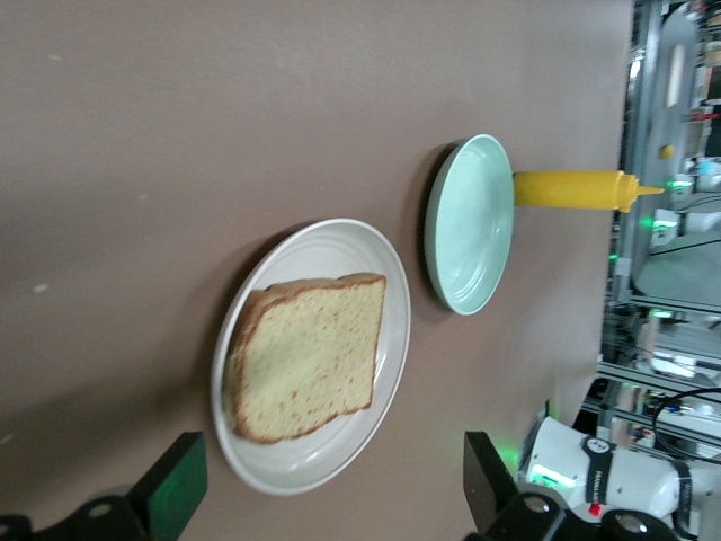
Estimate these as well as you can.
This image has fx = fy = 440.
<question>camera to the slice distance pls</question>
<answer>304 millimetres.</answer>
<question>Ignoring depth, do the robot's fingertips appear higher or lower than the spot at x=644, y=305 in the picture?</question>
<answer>Lower.</answer>
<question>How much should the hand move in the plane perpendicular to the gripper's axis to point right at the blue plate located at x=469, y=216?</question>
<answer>Right 136 millimetres, up 100 millimetres.</answer>
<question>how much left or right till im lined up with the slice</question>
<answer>Left 34 millimetres.</answer>
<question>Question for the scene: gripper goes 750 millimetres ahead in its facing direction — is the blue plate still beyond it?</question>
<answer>No.</answer>
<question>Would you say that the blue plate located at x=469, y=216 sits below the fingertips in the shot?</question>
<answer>No.</answer>
